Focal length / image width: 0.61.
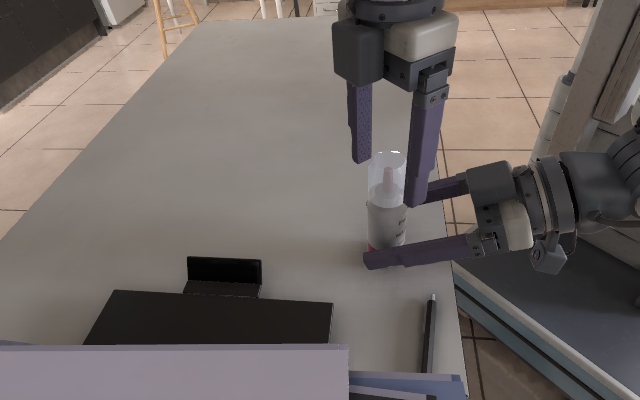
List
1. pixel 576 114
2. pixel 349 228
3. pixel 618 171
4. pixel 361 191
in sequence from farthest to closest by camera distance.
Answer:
pixel 576 114 → pixel 361 191 → pixel 349 228 → pixel 618 171

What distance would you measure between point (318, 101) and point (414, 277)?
0.393 m

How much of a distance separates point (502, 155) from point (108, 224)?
1.613 meters

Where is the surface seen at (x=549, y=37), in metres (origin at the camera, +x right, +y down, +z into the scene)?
(1.455, -1.030, 2.502)

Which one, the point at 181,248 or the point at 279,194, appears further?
the point at 279,194

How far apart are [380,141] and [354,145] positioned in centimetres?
23.3

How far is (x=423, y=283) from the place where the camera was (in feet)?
1.334

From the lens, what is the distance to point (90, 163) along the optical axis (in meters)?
0.619

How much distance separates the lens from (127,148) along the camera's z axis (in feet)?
2.101

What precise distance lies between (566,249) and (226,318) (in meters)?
1.015

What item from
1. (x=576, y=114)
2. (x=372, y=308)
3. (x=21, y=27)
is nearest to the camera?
(x=372, y=308)

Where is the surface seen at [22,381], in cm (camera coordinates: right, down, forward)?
(-11.9, 7.3, 15.8)

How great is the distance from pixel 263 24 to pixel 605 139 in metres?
0.858

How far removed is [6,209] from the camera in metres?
1.744

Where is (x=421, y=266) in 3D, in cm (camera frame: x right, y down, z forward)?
(10.9, 7.1, 42.2)

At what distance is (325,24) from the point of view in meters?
0.960

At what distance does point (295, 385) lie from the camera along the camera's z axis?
0.484 feet

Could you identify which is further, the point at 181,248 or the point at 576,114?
the point at 576,114

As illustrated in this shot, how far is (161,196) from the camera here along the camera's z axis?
54.5 centimetres

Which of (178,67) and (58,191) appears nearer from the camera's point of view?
(58,191)

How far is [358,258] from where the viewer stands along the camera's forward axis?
1.435 feet

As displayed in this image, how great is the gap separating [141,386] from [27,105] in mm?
2985

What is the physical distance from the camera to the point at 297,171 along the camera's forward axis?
1.831 feet
